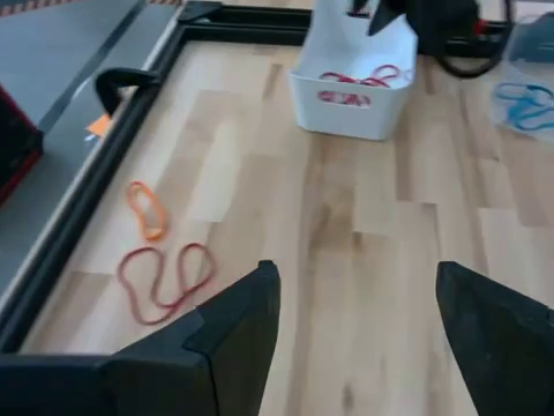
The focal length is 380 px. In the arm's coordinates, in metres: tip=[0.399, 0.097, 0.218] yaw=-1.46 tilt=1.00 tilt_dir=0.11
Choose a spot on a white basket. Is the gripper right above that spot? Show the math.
White basket: pixel (342, 109)
Spot straight below the gripper: (341, 412)
Gap right in the image ≈ 0.007 m
Gap up in the image ≈ 0.295 m
Image right, in the arm's axes = (cos(yaw), sin(yaw)) = (cos(-1.46), sin(-1.46)) = (0.111, -0.994)
Image up, in the arm's axes = (-sin(yaw), cos(yaw)) = (0.994, 0.111)
Move = gap right × image right + gap up × image up = 0.007 × (0.111, -0.994) + 0.295 × (0.994, 0.111) = (0.294, 0.026) m
Goal = tip + move = (0.399, 0.097) + (0.294, 0.026) = (0.693, 0.123) m
Length of the move = √(0.294² + 0.026²) = 0.295 m
Lined up (within 0.02 m)? 0.295 ≥ 0.02, so no
